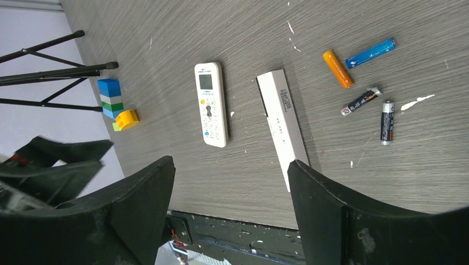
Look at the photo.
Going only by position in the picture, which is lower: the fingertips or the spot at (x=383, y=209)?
the spot at (x=383, y=209)

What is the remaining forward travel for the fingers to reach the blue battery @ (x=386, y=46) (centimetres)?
11.1

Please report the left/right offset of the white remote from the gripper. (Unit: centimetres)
3.5 to the left

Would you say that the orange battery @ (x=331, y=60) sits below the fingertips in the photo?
no

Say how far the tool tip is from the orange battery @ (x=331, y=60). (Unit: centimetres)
16.6

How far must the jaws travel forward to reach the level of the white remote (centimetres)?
19.3

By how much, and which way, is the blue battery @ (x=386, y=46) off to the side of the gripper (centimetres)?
13.7 to the right

